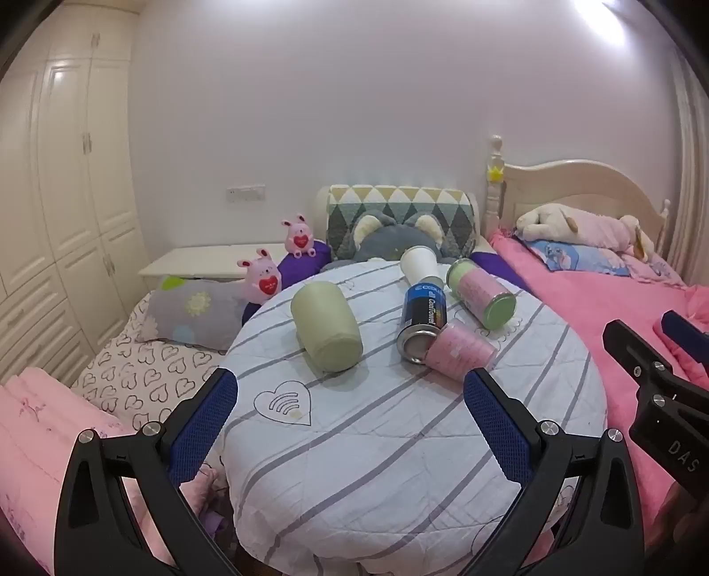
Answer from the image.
Depth comparison between the surface at (483,425) and the surface at (516,109): which is farther?
The surface at (516,109).
For the surface at (298,511) and the surface at (511,93), whose distance to the camera is larger?
The surface at (511,93).
Depth reading at the surface at (365,189)? No need to be exact.
1.19 m.
How far away does the surface at (166,235) sit from the point where this was shot? No need to be exact.
1.53 m.
